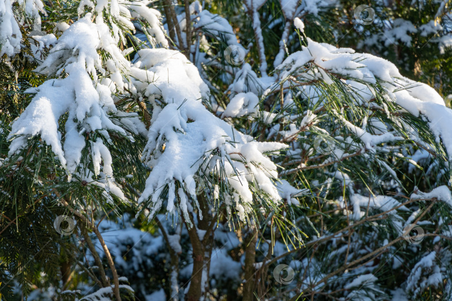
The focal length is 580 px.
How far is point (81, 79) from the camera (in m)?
1.475
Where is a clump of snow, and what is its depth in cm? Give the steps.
Position in the image: (195, 136)
Edge pixels: (139, 51), (248, 211)
Size in pixels = √((248 - 139)² + (211 - 51)²) = 194 px
True size ≈ 52.0 cm
Distance = focal length · true size / size in pixels = 580 · 52.0 / 194 = 155.5 cm
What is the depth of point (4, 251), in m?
2.010
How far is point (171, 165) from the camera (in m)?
1.466
